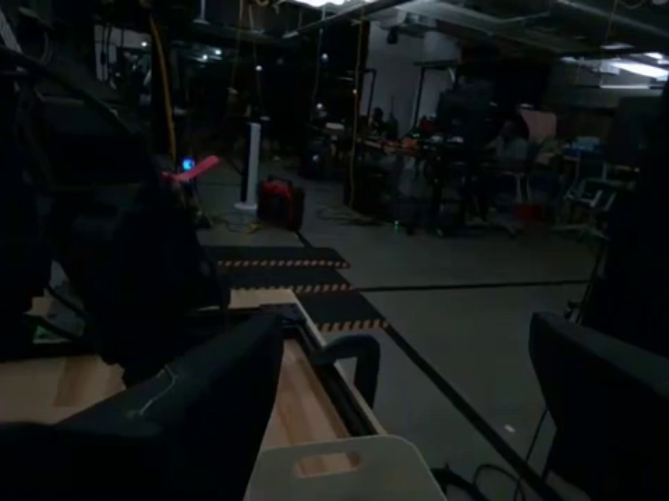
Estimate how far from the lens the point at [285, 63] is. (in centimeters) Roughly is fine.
495 centimeters
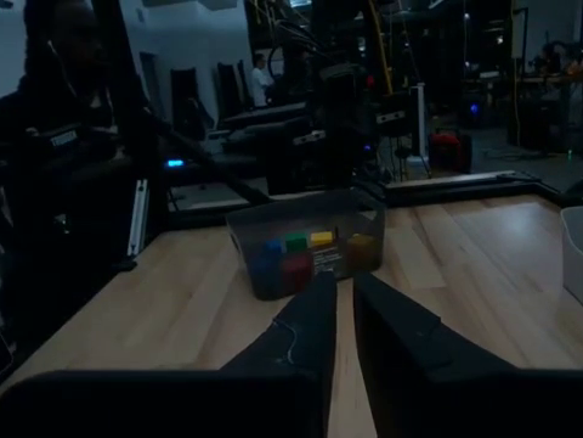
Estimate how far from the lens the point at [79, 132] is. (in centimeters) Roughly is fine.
75 centimeters
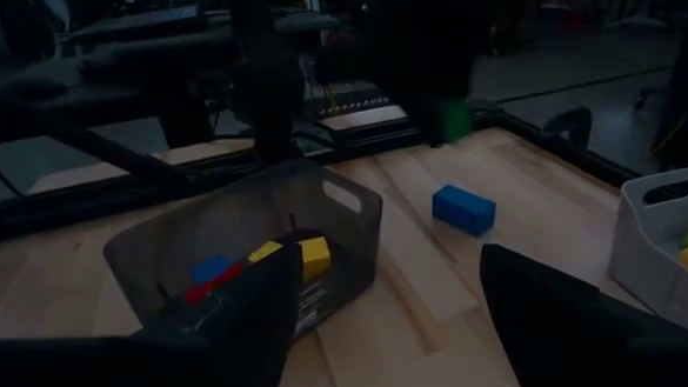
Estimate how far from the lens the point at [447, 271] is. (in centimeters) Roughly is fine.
35 centimeters
